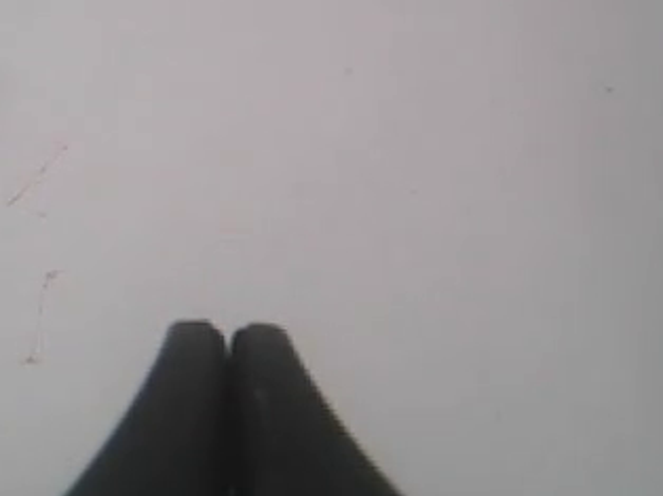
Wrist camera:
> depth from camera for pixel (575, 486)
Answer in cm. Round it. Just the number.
30
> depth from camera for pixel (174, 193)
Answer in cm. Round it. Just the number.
40
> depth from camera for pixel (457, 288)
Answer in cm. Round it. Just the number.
36
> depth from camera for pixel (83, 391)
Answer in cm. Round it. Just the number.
33
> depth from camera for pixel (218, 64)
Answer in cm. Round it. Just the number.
46
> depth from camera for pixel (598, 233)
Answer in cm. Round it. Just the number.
38
